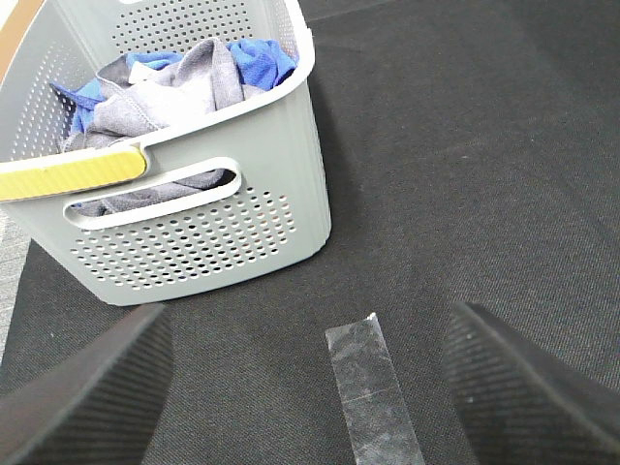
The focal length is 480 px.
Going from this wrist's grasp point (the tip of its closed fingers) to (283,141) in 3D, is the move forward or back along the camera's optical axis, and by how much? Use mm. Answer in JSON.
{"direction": "forward", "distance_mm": 207}

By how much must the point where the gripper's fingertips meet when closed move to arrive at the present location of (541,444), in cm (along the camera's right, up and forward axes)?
(3.8, -0.6, -4.2)

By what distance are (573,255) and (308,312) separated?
0.744ft

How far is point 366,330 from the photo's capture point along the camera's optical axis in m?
0.39

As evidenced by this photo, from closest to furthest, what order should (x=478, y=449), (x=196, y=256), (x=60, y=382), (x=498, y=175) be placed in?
(x=60, y=382) → (x=478, y=449) → (x=196, y=256) → (x=498, y=175)

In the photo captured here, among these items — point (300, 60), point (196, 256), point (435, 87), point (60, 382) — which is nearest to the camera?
point (60, 382)

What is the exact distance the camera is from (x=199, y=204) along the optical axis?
34.0cm

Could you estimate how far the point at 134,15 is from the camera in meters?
0.59

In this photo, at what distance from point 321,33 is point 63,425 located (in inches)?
27.07

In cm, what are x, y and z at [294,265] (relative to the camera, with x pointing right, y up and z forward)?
(-1.3, -5.1, 44.2)

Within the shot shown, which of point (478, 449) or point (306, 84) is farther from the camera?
point (306, 84)

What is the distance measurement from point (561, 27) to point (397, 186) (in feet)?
1.08

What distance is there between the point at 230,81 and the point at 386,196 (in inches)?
7.33

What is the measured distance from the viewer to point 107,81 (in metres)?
0.49

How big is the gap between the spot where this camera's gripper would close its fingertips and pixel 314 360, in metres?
0.28

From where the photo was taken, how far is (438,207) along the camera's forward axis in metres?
0.46

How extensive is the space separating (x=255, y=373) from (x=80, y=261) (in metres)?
0.16

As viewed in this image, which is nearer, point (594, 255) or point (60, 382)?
point (60, 382)

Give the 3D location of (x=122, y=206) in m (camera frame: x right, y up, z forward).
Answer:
(-0.137, 0.003, 0.354)

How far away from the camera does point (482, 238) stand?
42.7cm

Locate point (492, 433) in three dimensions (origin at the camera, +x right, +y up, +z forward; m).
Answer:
(0.037, -0.045, 0.097)

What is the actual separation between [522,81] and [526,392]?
21.35 inches

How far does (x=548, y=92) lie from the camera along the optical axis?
533 millimetres

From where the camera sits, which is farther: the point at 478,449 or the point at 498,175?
the point at 498,175

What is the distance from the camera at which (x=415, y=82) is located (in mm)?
585

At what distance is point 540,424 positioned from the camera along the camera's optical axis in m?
0.08

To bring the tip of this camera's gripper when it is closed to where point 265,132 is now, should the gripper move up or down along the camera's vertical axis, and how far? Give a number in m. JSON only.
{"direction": "up", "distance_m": 0.084}
